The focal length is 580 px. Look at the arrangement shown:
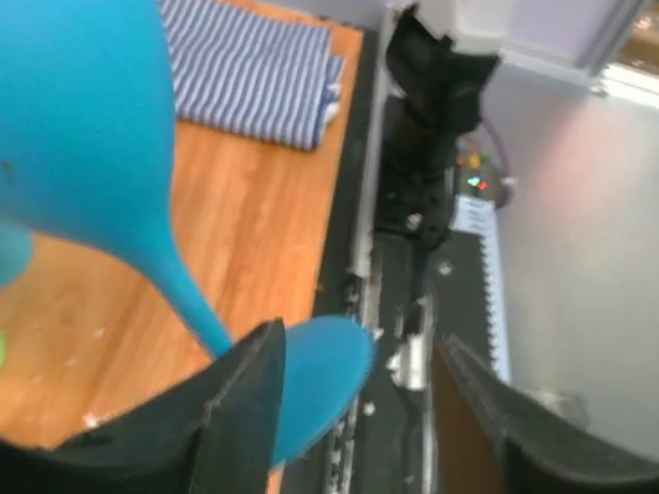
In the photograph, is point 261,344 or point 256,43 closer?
point 261,344

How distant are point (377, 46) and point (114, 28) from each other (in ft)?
2.109

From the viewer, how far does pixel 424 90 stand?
459 millimetres

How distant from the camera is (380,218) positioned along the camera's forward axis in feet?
1.667

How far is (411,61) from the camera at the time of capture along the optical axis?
1.513 ft

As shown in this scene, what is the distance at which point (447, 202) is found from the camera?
53.3cm

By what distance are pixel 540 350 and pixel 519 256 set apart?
0.328ft

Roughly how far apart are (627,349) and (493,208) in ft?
0.585

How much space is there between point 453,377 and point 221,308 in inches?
13.14

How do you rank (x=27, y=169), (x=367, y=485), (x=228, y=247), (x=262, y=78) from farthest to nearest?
(x=262, y=78) → (x=228, y=247) → (x=367, y=485) → (x=27, y=169)

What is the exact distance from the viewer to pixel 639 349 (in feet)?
1.588

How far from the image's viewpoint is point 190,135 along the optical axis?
1.748 ft

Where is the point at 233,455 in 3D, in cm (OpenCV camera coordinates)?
(-1.3, 2.9, 8.0)

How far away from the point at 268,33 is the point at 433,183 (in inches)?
10.40

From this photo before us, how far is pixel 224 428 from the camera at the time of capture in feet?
0.264

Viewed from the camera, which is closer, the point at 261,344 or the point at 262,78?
the point at 261,344

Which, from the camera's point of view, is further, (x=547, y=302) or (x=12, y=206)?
(x=547, y=302)

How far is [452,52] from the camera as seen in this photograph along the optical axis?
0.431 meters

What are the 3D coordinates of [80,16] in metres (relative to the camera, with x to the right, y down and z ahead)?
(-0.045, -0.042, 0.108)

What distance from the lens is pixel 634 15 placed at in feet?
2.369

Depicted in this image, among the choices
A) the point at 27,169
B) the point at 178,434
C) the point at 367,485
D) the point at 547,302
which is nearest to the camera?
the point at 178,434

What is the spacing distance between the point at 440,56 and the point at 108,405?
1.108 feet

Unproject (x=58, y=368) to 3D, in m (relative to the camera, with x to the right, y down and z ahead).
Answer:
(-0.172, 0.077, 0.369)
